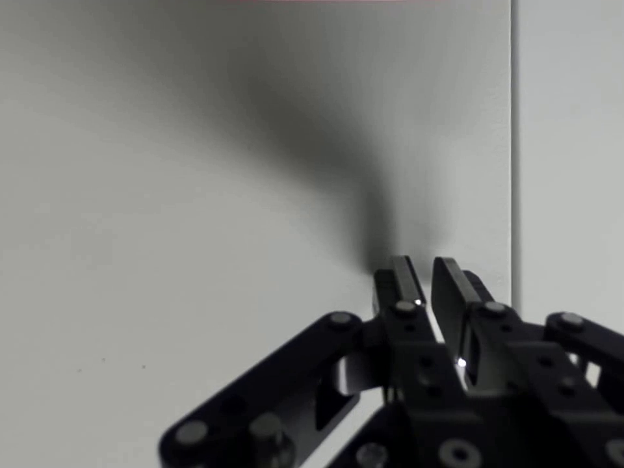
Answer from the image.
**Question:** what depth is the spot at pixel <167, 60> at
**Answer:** ~18.7 centimetres.

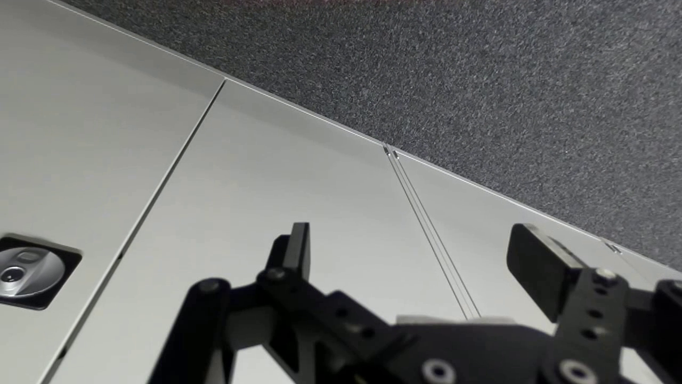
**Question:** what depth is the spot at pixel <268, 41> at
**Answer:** ~124.2 centimetres.

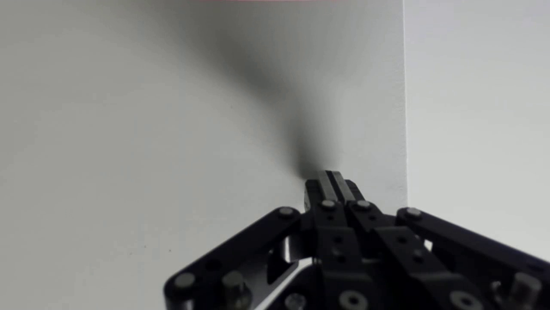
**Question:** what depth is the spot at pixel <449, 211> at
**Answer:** ~23.9 centimetres.

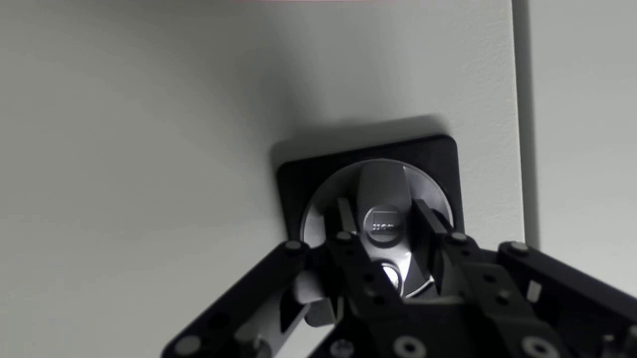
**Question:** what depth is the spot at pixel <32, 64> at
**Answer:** ~15.7 centimetres.

